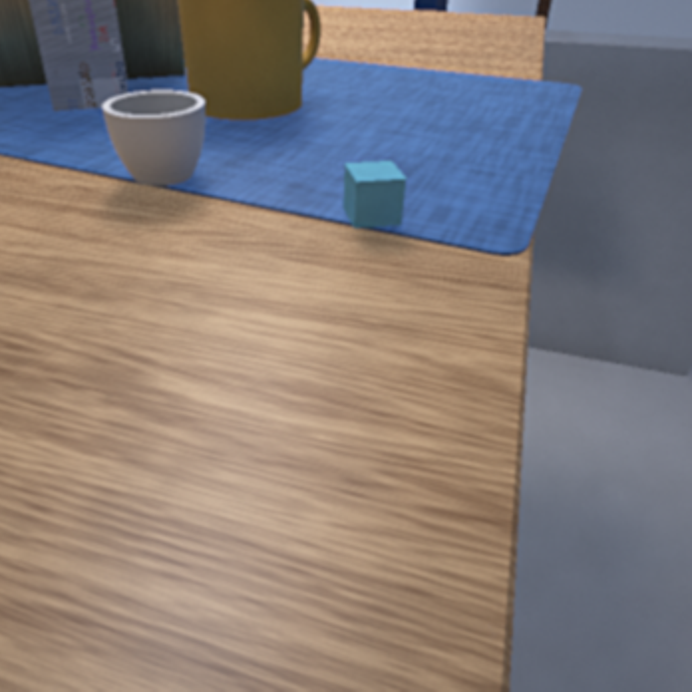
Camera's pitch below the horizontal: 37°
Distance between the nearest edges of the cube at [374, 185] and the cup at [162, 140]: 8.9 cm
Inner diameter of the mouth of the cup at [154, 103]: 4.9 cm
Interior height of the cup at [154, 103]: 4.0 cm
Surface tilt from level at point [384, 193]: 90°
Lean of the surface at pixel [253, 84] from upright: 1°
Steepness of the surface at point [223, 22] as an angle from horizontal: 90°
